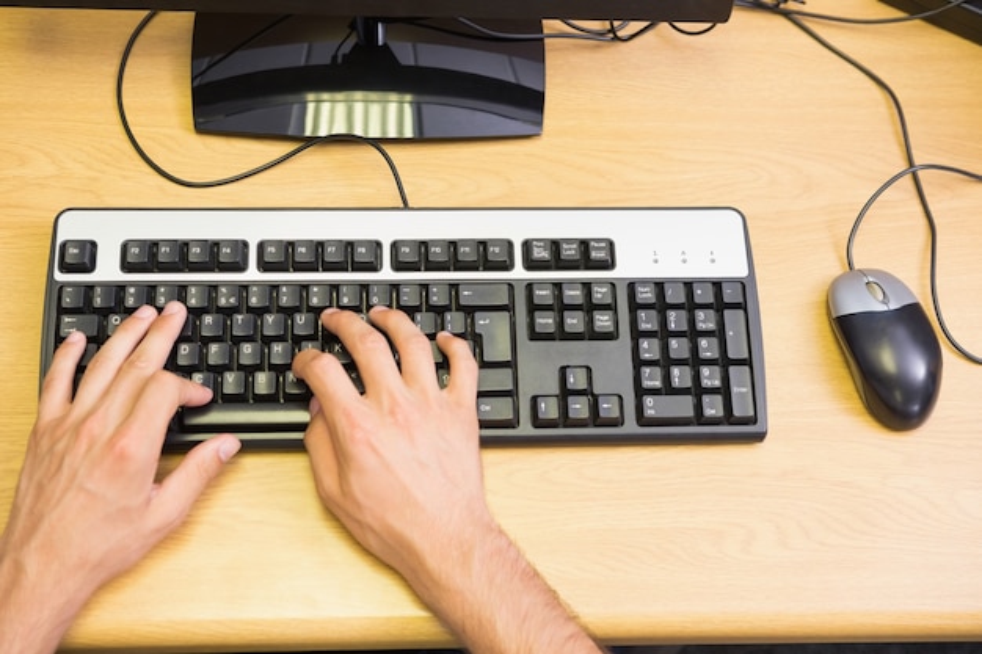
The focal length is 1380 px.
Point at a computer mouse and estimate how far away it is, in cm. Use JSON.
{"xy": [887, 345], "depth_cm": 87.0}
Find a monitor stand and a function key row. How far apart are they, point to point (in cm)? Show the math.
Monitor stand: pixel (364, 79), depth ≈ 94.6 cm
Function key row: pixel (341, 257), depth ≈ 87.0 cm
Gap in the image plane ≈ 12.7 cm
Depth gap = 94.6 − 87.0 = 7.6 cm
Straight-line distance = √(gap in the image plane² + depth gap²) = √(12.7² + 7.6²) = 14.8 cm
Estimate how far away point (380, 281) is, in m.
0.874
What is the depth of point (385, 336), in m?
0.860
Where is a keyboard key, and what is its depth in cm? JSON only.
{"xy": [665, 410], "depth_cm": 85.6}
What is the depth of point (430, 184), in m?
0.933
